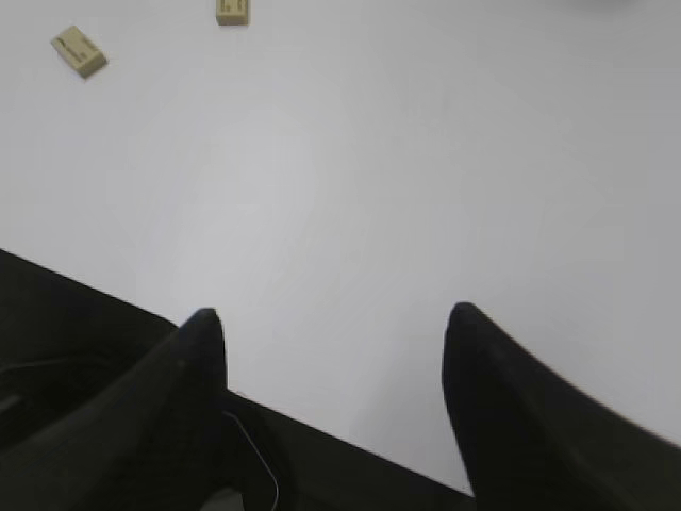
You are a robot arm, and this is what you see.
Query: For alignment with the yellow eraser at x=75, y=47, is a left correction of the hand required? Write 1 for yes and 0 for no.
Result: 1
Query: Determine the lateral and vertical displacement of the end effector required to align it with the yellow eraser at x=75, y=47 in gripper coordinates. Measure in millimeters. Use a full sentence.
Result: To line the gripper up with the yellow eraser at x=75, y=47 in its own frame, it should move 174 mm to the left and 41 mm up.
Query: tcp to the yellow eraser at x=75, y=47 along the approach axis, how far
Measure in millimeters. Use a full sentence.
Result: The approach depth from the fingertips to the yellow eraser at x=75, y=47 is about 287 mm.
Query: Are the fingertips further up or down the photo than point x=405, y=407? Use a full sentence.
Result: In the photo, the fingertips appear further up.
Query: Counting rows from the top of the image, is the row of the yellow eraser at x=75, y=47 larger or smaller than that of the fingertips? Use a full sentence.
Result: The row number is smaller for the yellow eraser at x=75, y=47.
